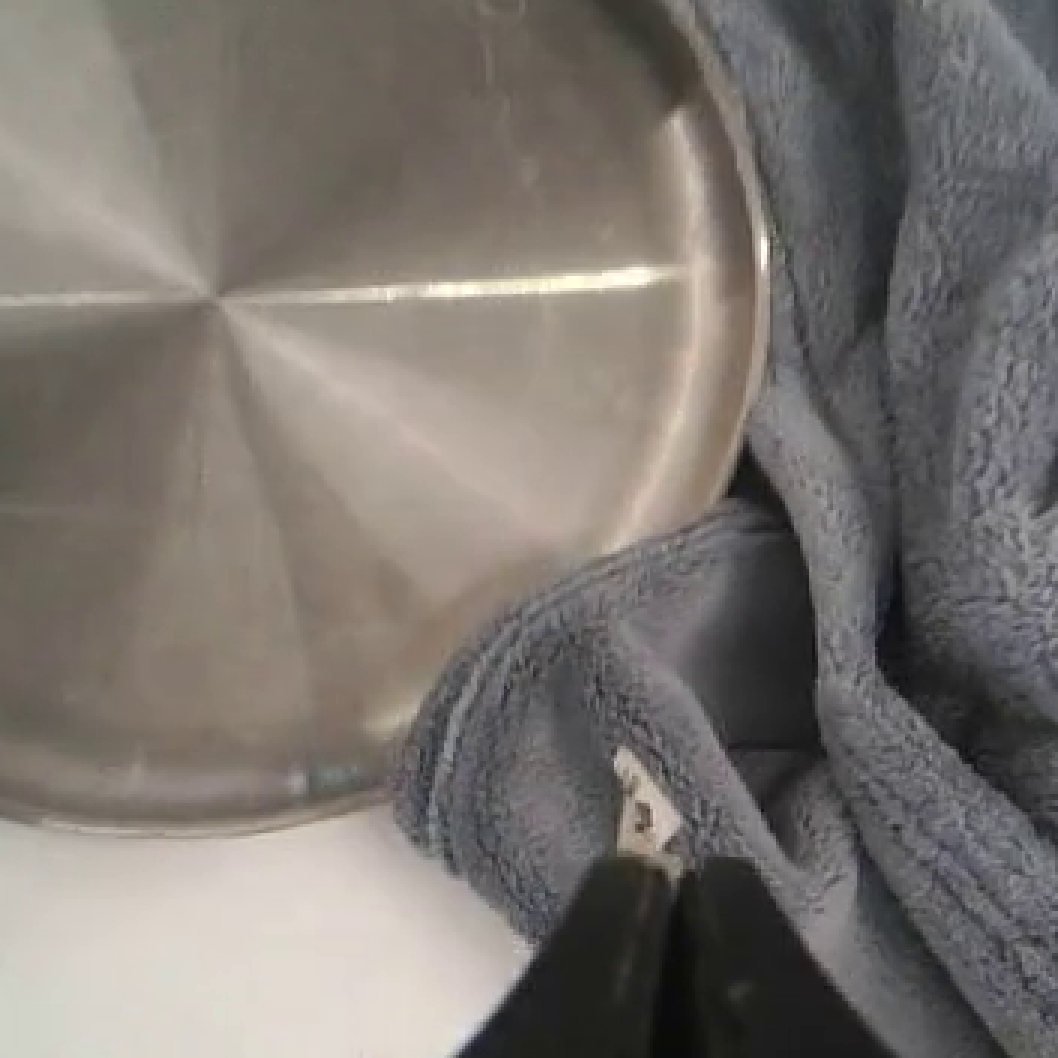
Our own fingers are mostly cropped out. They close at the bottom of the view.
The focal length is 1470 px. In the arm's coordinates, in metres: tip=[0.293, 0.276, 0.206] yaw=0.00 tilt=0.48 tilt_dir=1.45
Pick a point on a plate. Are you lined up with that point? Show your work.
Plate: at (205, 364)
Where the gripper would land: (575, 891)
Error right in the image ≈ -0.089 m
Error up in the image ≈ 0.120 m
Image right, in the arm's axes = (cos(yaw), sin(yaw)) = (cos(0.00), sin(0.00)) = (1.000, 0.000)
Image up, in the arm's axes = (-sin(yaw), cos(yaw)) = (0.000, 1.000)
Move = error right × image right + error up × image up = -0.089 × (1.000, 0.000) + 0.120 × (0.000, 1.000) = (-0.089, 0.120) m
Target = tip + move = (0.293, 0.276) + (-0.089, 0.120) = (0.204, 0.396) m
Distance to move = √((-0.089)² + 0.120²) = 0.149 m
Lined up (within 0.02 m)? 0.149 ≥ 0.02, so no
